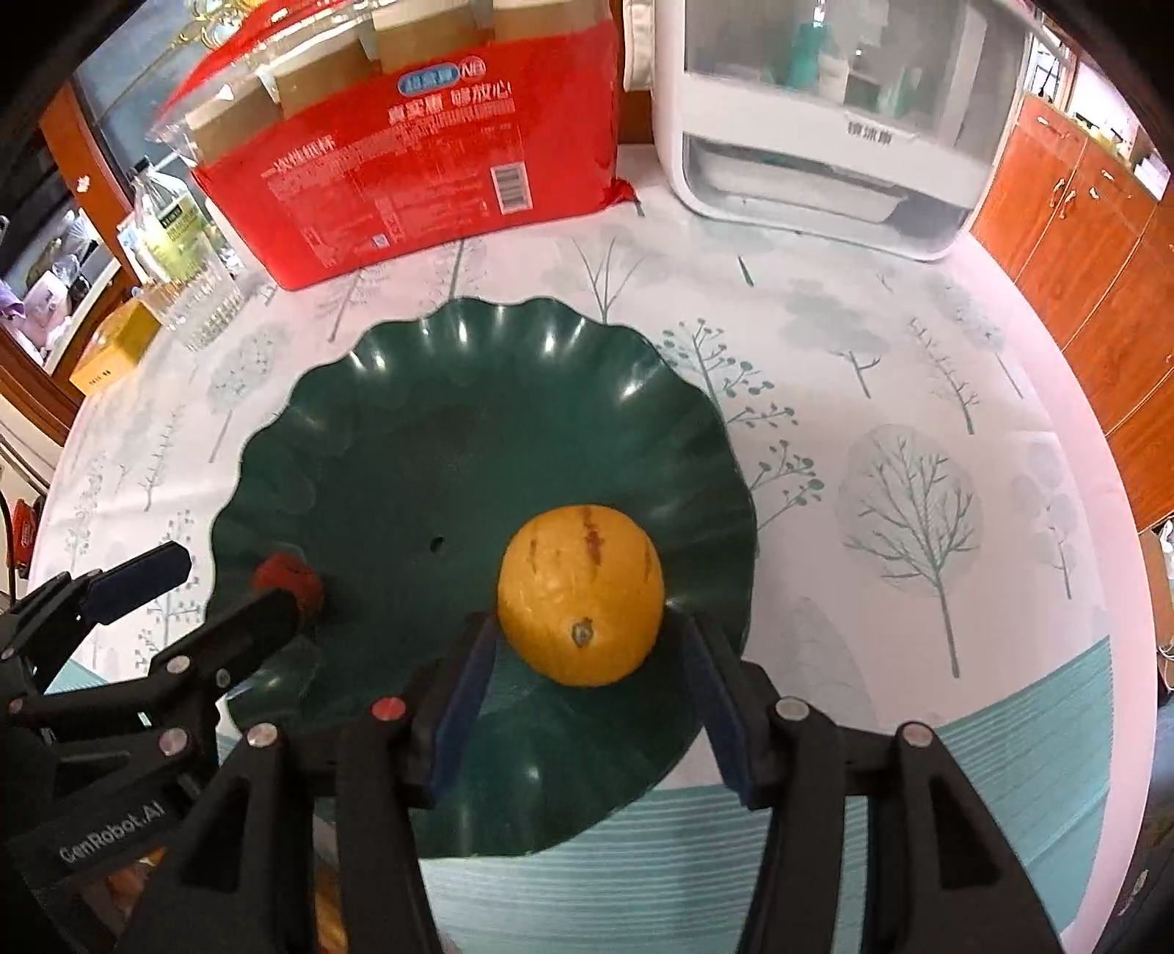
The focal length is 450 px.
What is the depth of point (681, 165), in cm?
23.0
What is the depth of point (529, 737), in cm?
14.2
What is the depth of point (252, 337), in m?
0.263
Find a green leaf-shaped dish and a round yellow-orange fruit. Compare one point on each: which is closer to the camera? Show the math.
Green leaf-shaped dish: pixel (401, 468), depth ~ 18.9 cm
Round yellow-orange fruit: pixel (580, 581), depth ~ 11.0 cm
Compare the depths: 11.0 < 18.9
Answer: round yellow-orange fruit
